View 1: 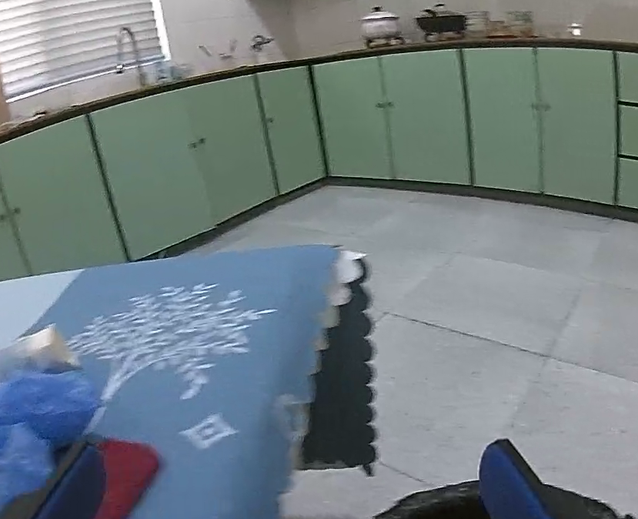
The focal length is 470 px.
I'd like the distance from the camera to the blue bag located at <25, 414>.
0.209 m
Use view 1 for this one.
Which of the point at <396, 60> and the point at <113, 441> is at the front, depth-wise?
the point at <113, 441>
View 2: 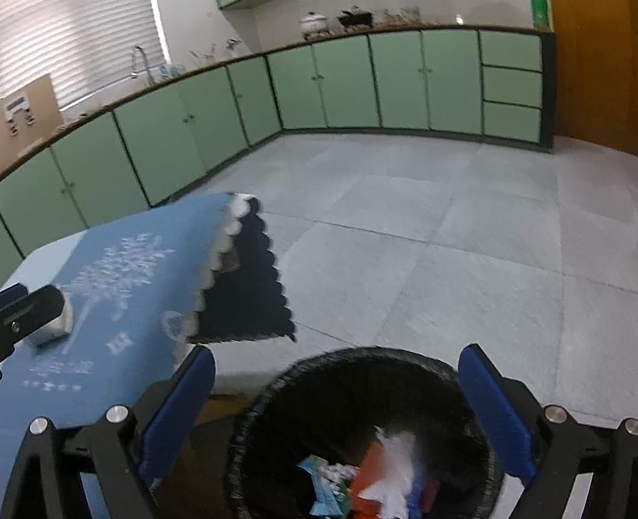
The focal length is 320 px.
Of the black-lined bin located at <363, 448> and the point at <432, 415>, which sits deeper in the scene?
the black-lined bin located at <363, 448>
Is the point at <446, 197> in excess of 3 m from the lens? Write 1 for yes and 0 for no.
0
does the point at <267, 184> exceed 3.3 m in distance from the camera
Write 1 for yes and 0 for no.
0
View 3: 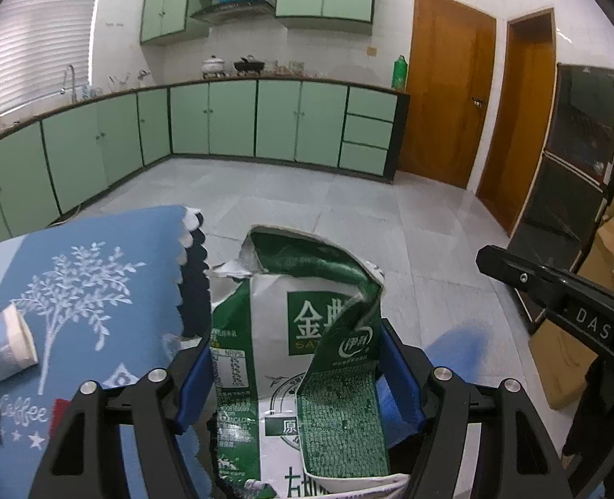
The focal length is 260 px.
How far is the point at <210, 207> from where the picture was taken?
1.416 m
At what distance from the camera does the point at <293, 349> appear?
0.090 m
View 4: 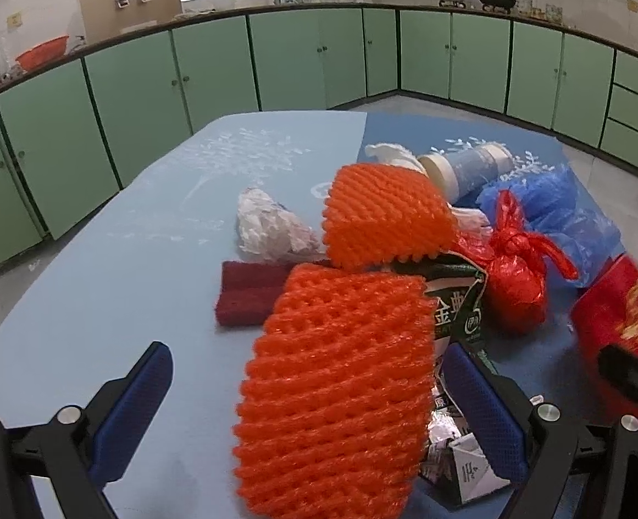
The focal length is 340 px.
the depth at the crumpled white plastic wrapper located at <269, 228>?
0.224 m
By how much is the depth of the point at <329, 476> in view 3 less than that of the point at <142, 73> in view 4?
1.136 m
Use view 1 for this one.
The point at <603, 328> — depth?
1.102 m
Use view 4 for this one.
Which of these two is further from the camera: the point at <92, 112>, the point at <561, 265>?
the point at <92, 112>
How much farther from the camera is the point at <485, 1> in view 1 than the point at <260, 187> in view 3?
0.533 m
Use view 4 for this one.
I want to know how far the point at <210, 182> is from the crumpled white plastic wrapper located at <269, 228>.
0.178 m
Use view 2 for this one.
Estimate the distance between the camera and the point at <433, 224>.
1.151 m
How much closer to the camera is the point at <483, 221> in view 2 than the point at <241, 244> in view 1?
0.981 m
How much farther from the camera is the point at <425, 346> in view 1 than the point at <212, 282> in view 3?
1.082 m
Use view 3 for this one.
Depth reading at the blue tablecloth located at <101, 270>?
0.226 m
